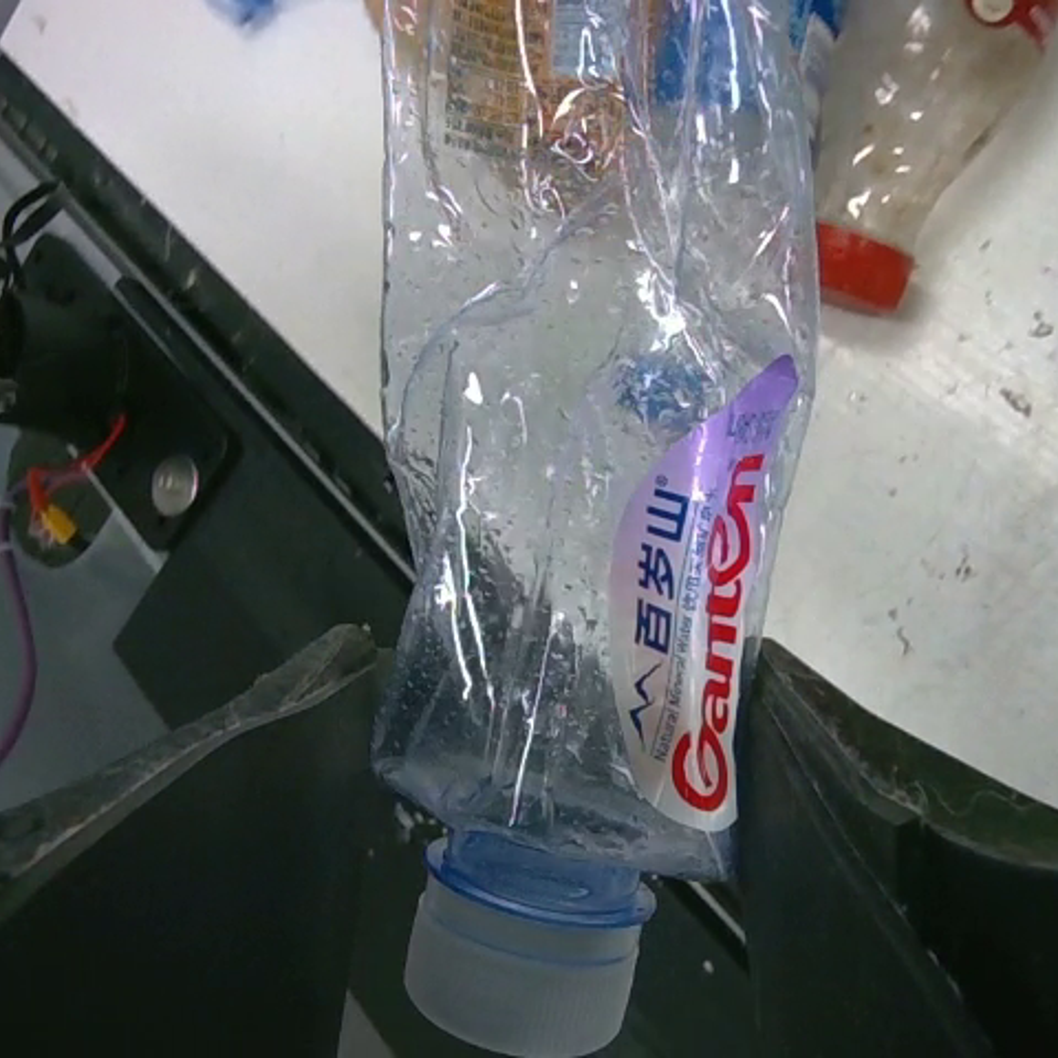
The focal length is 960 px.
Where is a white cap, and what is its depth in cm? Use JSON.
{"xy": [516, 979], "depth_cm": 11.2}
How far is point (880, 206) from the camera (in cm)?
28.3
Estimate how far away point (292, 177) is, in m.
0.45
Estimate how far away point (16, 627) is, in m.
0.50
